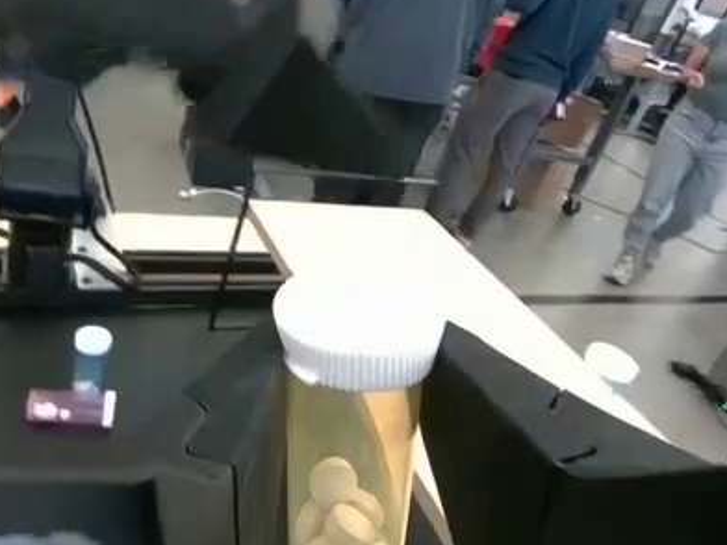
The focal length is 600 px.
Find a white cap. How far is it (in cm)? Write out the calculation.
Pixel: (362, 325)
Opposite edges: (279, 333), (442, 333)
Apparent size = 442 - 279 = 163 px
Real size ≈ 2.5 cm
Depth = focal length · real size / apparent size = 600 · 2.5 / 163 = 9.2 cm
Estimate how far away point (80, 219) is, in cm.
54.3
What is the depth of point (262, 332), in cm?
9.5
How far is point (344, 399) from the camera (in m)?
0.088
